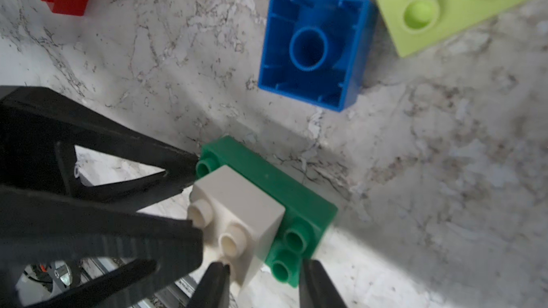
To open up space between the gripper and the longer green brick at column 292, row 186, which way should the gripper move sideways?
left
Measured perpendicular to the gripper's pointing axis, is the white brick at column 238, row 207 more than 1 cm away? True or false?
true
